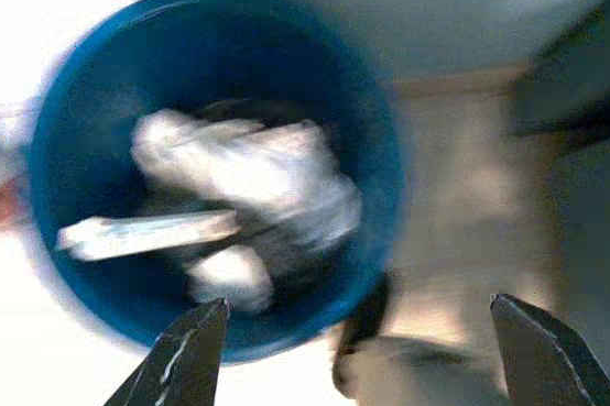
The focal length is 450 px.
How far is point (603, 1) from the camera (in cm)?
45.4
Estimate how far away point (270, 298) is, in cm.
48.1
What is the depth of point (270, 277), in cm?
48.9
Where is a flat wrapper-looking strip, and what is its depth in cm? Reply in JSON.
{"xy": [146, 231], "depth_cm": 41.4}
